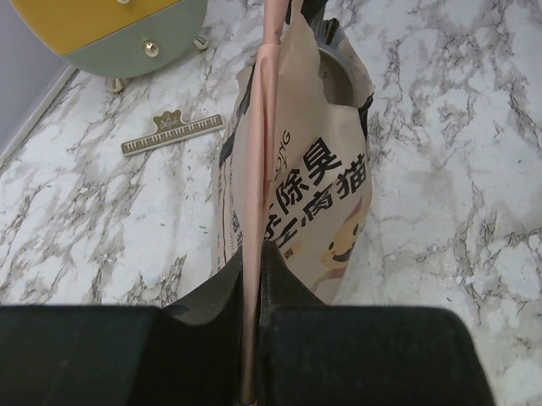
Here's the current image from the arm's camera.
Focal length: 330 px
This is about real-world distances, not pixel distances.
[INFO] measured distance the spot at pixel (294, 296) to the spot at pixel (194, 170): 0.379 m
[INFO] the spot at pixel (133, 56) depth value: 0.475 m
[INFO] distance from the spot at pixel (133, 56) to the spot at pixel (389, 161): 0.388 m
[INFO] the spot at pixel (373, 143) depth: 0.422 m
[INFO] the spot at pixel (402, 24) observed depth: 0.508 m
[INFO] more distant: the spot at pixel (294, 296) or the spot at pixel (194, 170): the spot at pixel (194, 170)
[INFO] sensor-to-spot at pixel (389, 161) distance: 0.407 m
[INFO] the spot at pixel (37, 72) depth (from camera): 0.538 m
